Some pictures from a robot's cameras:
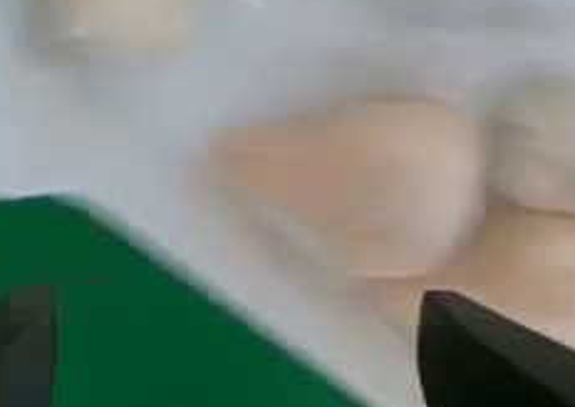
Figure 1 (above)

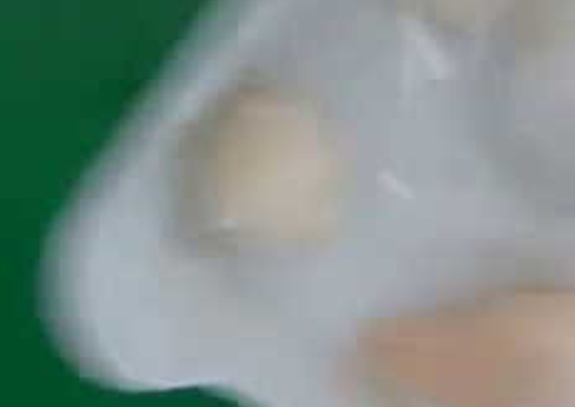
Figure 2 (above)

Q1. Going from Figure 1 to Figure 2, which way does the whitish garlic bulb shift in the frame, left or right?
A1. Right

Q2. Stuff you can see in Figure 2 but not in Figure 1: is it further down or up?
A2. Up

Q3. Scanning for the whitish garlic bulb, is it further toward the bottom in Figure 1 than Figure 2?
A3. No

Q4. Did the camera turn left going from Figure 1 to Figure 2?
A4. Yes

